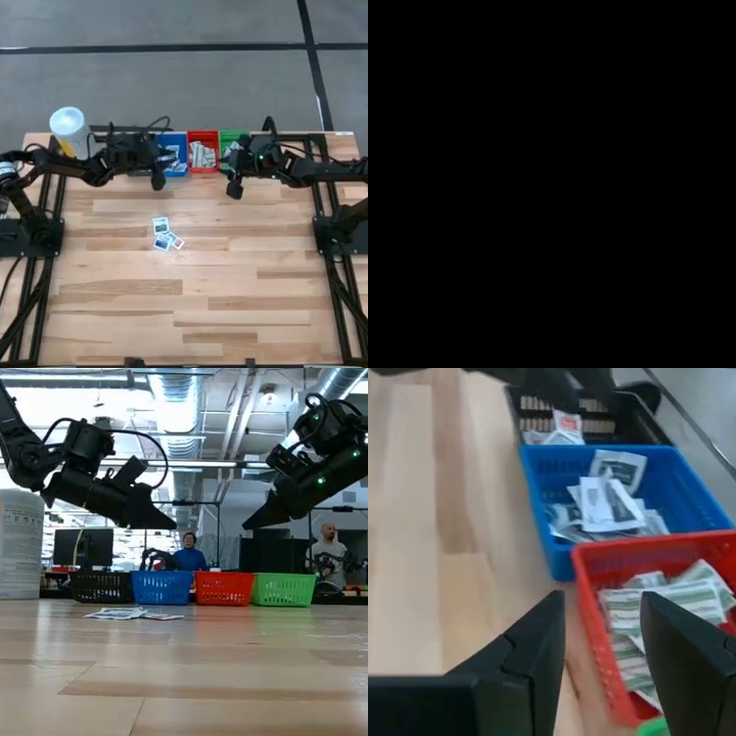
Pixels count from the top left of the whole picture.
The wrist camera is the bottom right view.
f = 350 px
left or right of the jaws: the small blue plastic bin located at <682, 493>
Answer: right
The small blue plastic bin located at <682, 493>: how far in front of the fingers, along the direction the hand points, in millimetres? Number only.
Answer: 217
